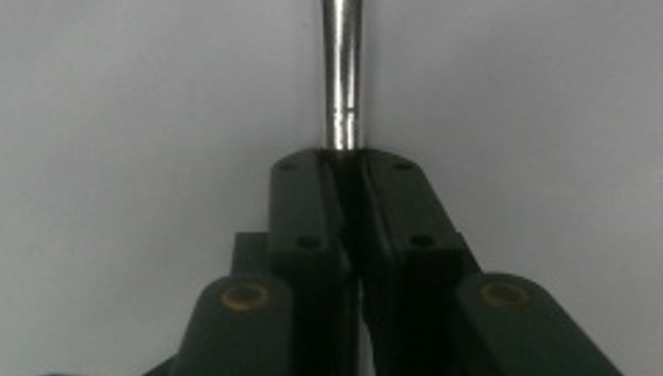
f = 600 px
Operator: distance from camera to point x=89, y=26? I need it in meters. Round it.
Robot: 0.10 meters
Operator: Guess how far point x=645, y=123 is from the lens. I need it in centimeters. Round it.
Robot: 11 centimeters
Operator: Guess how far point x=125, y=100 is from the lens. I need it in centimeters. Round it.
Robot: 10 centimeters
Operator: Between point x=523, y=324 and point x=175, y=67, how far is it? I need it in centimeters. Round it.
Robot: 7 centimeters
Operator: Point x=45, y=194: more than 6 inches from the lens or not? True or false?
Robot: False
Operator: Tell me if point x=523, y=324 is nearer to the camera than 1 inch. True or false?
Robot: False
